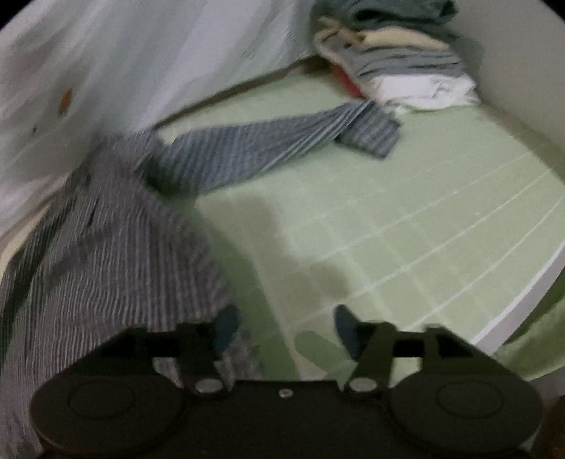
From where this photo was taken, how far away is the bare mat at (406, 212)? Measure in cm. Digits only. 26.3
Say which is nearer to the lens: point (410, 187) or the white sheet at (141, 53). point (410, 187)
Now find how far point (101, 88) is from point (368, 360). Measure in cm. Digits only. 60.5
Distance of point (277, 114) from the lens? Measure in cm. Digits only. 44.5
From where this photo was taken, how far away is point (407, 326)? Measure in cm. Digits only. 19.8
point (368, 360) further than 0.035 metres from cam Yes
